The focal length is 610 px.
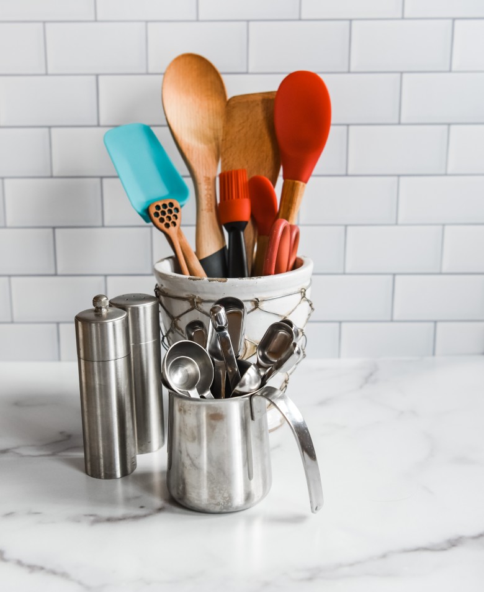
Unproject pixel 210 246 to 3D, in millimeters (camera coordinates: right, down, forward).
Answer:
(-43, -68, 835)

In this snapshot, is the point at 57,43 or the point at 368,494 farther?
the point at 57,43

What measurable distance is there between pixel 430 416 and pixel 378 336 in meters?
0.24

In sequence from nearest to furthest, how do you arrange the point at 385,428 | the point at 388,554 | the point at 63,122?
the point at 388,554 < the point at 385,428 < the point at 63,122

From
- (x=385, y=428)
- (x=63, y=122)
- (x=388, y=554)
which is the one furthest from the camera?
(x=63, y=122)

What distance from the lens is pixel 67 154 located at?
97 centimetres

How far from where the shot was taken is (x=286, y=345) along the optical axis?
650mm

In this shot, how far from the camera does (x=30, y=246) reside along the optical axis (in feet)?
3.31

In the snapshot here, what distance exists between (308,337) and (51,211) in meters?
0.48

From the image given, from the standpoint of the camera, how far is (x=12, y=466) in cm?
72

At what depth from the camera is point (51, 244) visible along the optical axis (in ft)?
3.30

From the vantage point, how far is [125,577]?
539mm

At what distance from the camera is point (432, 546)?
0.58 meters

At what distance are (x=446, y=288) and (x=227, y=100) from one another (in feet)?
1.60

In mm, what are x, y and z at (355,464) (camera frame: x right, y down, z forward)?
(135, 200, 721)

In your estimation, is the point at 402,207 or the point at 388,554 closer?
the point at 388,554

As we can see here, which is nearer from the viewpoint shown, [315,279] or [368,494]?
[368,494]

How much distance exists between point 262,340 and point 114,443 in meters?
0.20

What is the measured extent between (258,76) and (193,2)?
0.15 meters

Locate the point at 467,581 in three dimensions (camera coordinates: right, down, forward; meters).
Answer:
(0.20, 0.25, 0.53)

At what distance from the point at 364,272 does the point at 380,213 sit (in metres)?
0.10

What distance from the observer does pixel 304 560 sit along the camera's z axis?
56 cm

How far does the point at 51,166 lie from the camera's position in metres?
0.98
